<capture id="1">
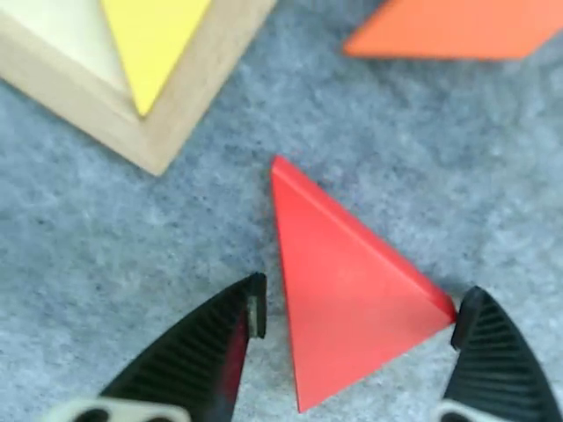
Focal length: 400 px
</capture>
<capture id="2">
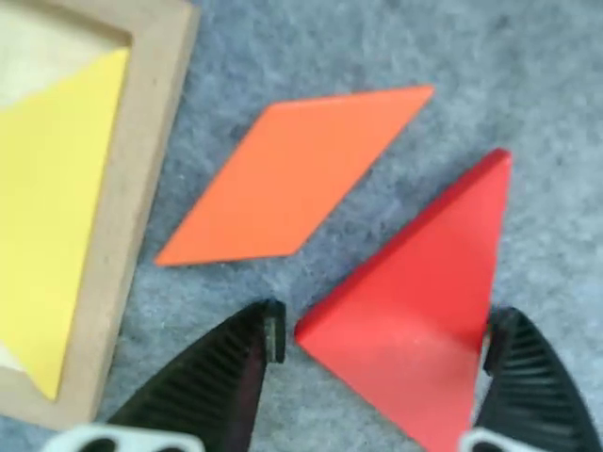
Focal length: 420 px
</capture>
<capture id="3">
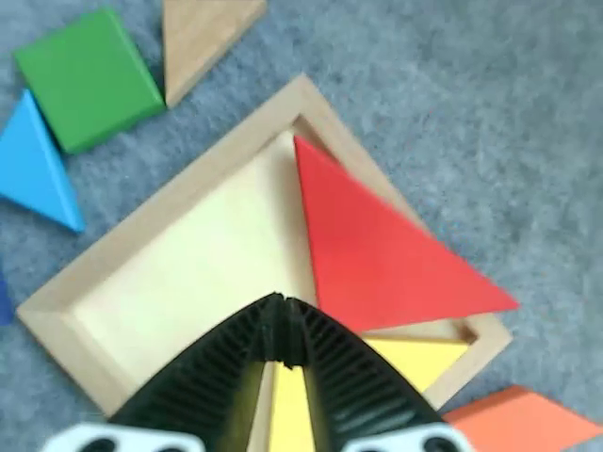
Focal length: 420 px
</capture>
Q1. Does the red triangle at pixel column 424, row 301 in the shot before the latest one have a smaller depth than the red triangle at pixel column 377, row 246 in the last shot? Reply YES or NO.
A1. YES.

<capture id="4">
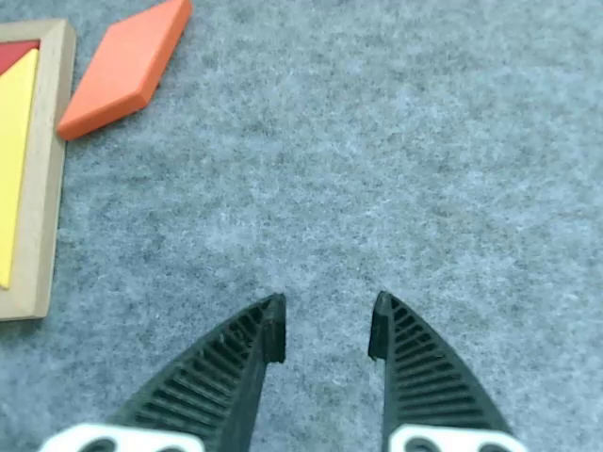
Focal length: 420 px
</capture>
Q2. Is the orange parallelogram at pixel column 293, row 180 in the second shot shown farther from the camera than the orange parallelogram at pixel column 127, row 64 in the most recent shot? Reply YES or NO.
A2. NO.

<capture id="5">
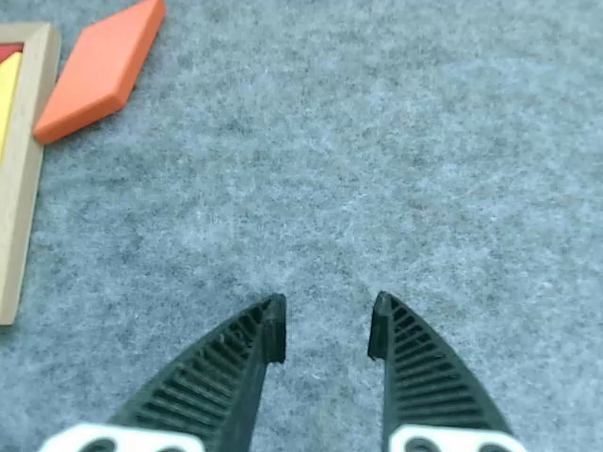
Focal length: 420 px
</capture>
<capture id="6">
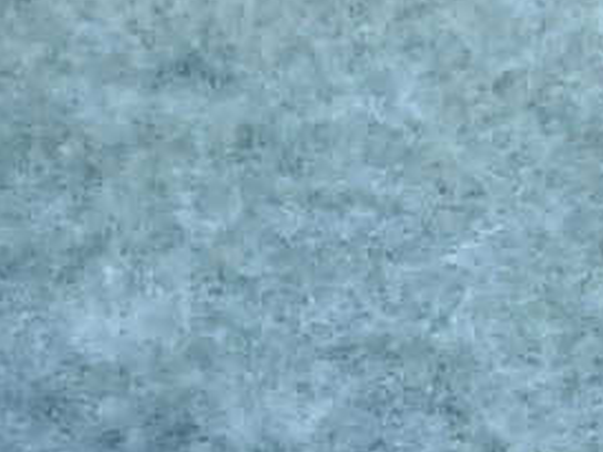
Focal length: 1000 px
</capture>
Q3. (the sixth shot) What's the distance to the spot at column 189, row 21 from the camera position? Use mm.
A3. 173

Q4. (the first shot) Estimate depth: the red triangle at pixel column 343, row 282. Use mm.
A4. 105

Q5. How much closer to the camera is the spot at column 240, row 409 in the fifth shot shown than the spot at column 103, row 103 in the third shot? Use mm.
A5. 51

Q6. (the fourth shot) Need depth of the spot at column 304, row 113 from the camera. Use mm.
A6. 166

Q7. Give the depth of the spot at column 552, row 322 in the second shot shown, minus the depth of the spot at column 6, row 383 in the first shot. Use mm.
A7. -45

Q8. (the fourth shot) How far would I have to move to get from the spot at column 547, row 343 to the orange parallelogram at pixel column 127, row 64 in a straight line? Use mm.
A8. 181

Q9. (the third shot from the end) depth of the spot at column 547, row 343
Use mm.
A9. 139

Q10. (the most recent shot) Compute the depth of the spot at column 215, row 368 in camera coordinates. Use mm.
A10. 152

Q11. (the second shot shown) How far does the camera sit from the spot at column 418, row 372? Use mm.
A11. 113

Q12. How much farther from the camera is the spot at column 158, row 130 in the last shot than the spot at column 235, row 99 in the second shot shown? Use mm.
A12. 70

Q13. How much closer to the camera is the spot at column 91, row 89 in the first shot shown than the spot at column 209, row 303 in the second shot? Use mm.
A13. 30

